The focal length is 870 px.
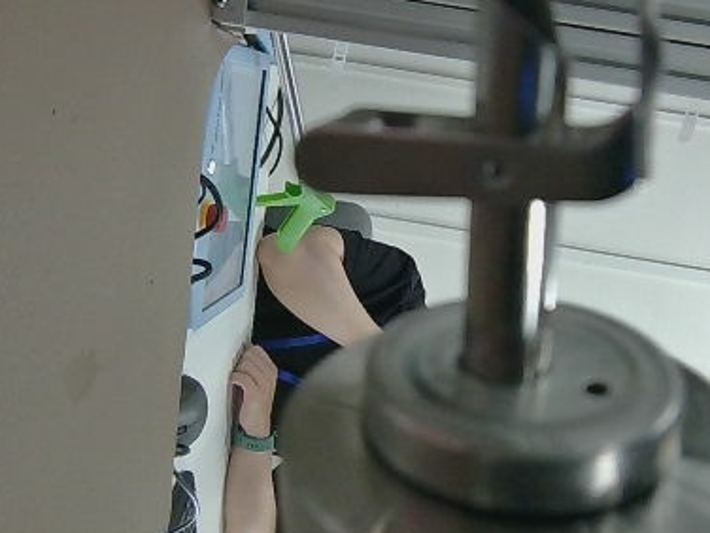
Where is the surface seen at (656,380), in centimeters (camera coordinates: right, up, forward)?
(5.5, -2.1, 15.8)

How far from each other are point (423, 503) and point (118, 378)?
15.25 inches

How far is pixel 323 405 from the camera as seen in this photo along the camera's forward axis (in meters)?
0.175

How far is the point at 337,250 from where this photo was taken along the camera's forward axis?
4.345 ft

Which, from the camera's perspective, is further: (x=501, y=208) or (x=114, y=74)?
(x=114, y=74)

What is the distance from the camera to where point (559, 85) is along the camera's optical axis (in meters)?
0.153

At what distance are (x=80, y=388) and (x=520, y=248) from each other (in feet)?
1.142

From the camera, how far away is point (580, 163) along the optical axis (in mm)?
153

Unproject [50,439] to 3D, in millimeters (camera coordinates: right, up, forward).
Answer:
(-146, -83, 428)

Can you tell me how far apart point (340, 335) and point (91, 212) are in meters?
0.895

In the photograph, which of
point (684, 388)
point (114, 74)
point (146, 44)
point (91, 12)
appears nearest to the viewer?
point (684, 388)

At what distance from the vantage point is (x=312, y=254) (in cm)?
128.1

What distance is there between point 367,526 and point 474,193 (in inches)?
2.44

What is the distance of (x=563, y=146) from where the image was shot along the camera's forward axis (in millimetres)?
153

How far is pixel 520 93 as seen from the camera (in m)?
0.153

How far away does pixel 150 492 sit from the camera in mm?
603

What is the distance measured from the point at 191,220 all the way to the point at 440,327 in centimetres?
43.3

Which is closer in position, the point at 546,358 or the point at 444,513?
the point at 444,513

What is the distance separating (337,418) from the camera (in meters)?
0.170

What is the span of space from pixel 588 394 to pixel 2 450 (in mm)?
302

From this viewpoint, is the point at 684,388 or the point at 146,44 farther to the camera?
the point at 146,44

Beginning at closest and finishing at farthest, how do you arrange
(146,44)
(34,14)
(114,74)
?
1. (34,14)
2. (114,74)
3. (146,44)

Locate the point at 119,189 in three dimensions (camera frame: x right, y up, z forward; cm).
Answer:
(-12.2, 4.0, 46.1)
